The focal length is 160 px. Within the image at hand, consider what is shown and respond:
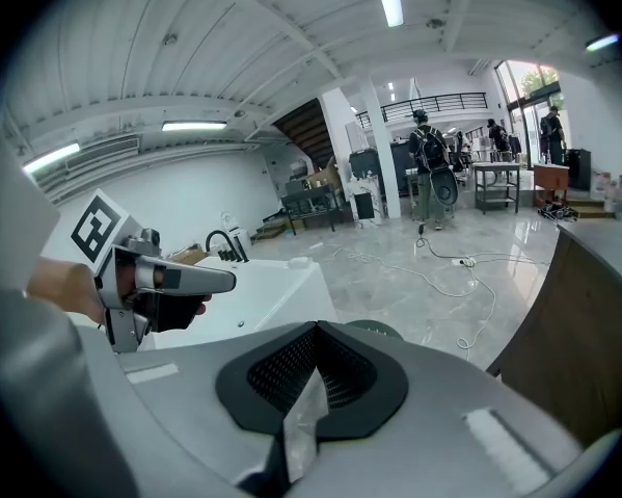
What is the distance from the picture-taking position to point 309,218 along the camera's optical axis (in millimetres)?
3399

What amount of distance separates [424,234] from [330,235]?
4.713 ft

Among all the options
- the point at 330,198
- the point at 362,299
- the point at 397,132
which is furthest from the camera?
the point at 397,132

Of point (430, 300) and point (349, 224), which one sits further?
point (349, 224)

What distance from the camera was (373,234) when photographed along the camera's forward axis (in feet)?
7.102

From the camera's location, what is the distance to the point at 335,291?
1.338 m

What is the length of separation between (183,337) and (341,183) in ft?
11.103

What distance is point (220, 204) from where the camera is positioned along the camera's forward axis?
339.1 cm

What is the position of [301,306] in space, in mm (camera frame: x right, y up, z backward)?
(-39, -231, -615)

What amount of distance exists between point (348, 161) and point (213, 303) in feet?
11.052

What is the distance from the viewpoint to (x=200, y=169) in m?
2.937

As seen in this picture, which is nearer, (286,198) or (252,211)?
(286,198)

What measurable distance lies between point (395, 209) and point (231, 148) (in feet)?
12.787

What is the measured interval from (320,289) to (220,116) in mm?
3465

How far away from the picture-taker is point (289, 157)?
4628 mm

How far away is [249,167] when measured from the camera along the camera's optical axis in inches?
157.50

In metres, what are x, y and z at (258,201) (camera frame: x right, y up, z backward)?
(-1.509, 1.348, -4.257)

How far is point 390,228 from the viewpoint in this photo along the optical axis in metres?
2.166

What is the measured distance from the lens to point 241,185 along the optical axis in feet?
12.543

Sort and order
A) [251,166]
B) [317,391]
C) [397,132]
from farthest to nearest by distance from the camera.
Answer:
[397,132], [251,166], [317,391]

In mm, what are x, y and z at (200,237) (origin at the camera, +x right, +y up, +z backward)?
(-2371, 236, -3022)

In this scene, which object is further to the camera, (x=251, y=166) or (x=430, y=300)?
(x=251, y=166)

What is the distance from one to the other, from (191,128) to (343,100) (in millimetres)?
3489
